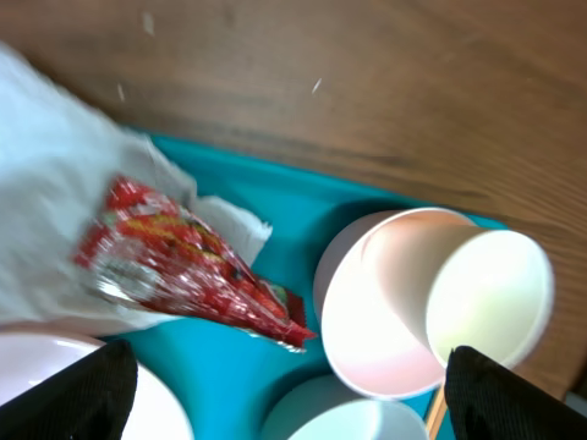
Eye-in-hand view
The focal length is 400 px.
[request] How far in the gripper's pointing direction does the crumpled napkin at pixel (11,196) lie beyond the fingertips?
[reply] It's 10.6 centimetres.
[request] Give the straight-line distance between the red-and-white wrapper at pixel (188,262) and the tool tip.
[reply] Estimated at 11.9 centimetres.
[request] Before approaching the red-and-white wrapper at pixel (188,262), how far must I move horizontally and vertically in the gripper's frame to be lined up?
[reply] Go 5.3 centimetres to the left and 3.5 centimetres down.
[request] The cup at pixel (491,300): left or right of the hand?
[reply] Right, judging by the image.
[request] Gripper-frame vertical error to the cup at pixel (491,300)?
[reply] For the arm to point straight at the cup at pixel (491,300), its up/down shift in the tool frame is 4.7 centimetres down.
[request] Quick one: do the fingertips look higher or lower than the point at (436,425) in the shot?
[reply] In the shot, the fingertips appear higher than the point at (436,425).
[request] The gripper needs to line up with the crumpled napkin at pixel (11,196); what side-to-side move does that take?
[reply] It's 13.7 centimetres to the left.
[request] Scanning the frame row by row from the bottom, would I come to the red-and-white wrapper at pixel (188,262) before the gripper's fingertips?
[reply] No.
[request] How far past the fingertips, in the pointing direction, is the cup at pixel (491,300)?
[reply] 8.6 centimetres from the fingertips.
